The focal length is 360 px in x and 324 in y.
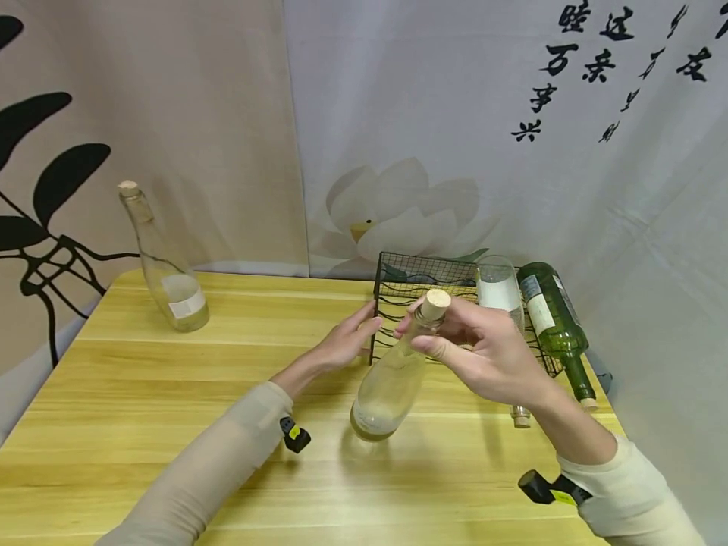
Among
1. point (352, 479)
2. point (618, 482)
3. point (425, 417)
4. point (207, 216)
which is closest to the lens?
point (618, 482)

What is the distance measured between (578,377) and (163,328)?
72.8 centimetres

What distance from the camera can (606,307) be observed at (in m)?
0.714

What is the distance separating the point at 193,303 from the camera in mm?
666

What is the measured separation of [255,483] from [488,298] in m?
0.491

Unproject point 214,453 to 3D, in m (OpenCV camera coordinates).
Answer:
(-0.164, 0.220, 0.410)

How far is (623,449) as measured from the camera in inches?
12.75

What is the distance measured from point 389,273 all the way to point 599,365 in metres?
0.502

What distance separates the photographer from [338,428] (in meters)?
0.600

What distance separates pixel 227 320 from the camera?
73.7 cm

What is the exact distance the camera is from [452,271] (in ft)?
2.444

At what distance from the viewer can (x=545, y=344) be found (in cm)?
61.2

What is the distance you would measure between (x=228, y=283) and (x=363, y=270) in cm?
29.9

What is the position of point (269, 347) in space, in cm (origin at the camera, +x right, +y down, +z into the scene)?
(-17.9, 15.8, 70.6)

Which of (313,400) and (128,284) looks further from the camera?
(128,284)

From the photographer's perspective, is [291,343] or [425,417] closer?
[425,417]

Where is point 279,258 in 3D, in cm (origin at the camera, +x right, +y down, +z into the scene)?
(-18.0, -3.4, 79.0)

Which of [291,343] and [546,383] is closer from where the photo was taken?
[546,383]

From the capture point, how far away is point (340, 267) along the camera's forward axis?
2.696ft

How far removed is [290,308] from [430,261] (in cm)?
31.3

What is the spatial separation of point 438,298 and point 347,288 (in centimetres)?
53.7

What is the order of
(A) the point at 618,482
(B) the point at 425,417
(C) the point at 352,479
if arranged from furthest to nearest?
(B) the point at 425,417, (C) the point at 352,479, (A) the point at 618,482

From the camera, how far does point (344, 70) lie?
1.613 ft
